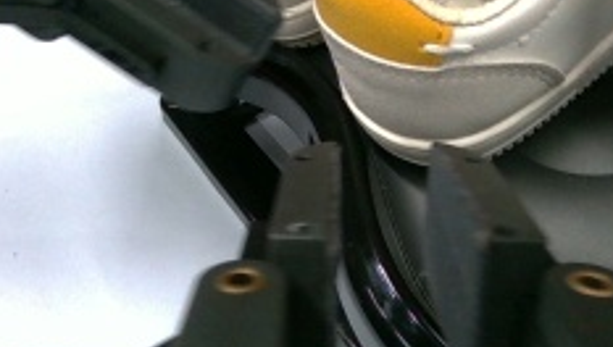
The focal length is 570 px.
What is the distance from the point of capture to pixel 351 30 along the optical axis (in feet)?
0.439

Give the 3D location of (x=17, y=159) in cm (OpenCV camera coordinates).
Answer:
(-15.7, -0.8, 31.5)

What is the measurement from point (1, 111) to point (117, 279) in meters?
0.144

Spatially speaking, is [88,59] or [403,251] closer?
[403,251]

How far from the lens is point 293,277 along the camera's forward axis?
73mm

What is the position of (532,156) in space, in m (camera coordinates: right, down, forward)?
(0.063, -0.005, 0.156)

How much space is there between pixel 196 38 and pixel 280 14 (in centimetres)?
2.2

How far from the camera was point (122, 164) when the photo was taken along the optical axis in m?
0.310

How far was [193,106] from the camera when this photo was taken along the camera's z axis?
0.146 m

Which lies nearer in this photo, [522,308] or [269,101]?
[522,308]

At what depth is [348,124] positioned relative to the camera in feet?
0.560

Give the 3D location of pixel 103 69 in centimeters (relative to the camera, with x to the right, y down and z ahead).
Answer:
(-12.5, -6.5, 35.7)

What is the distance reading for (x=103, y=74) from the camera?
1.159 feet

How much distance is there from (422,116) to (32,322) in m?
0.203

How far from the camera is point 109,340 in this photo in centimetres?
25.0

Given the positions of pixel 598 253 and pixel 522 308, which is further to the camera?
pixel 598 253

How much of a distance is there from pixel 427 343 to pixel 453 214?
2.43 inches

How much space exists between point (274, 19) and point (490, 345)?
0.096 meters

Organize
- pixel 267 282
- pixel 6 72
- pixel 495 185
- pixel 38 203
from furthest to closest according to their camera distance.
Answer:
1. pixel 6 72
2. pixel 38 203
3. pixel 495 185
4. pixel 267 282

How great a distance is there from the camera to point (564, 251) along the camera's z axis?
0.474 ft

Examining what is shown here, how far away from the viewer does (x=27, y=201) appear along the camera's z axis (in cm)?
29.8

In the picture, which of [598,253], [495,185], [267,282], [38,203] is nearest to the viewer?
[267,282]

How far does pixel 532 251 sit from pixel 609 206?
0.084 metres
